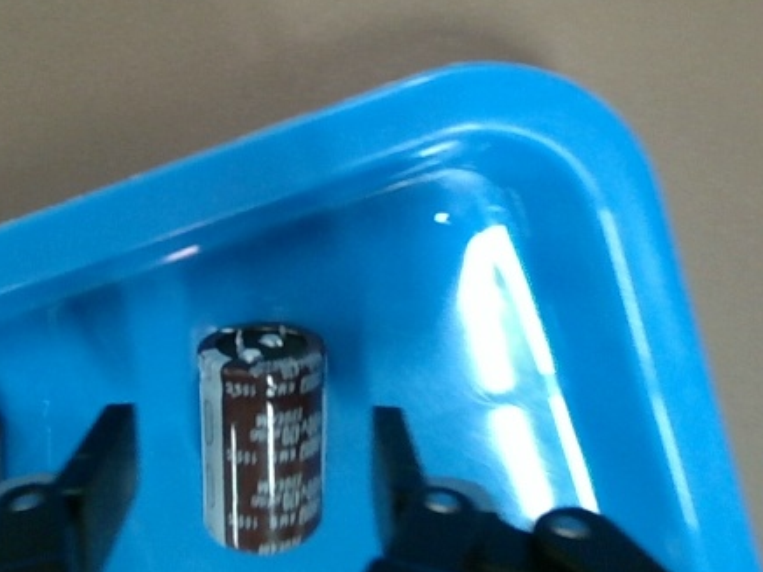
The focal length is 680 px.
Ignore everything else; how wide is the upright brown electrolytic capacitor?
a: 0.4cm b: 1.5cm c: 2.8cm d: 0.8cm
c
Report the longest visible dimension of the upright brown electrolytic capacitor.
a: 2.8cm b: 5.2cm
b
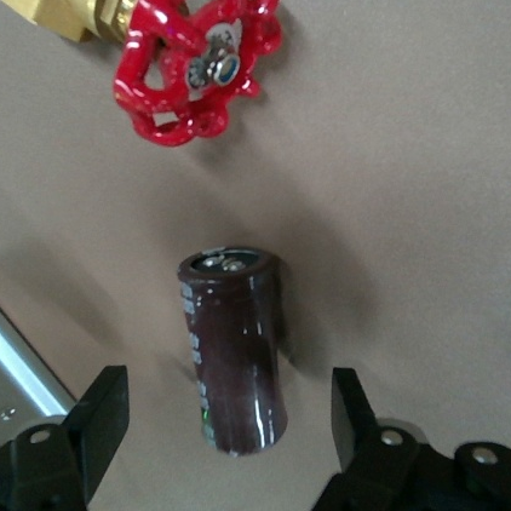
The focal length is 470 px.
Ignore everything else; how wide is the dark brown electrolytic capacitor?
a: 1.7cm b: 2.7cm
b
Report the longest visible dimension of the dark brown electrolytic capacitor.
a: 11.5cm b: 6.6cm c: 2.2cm d: 3.8cm
b
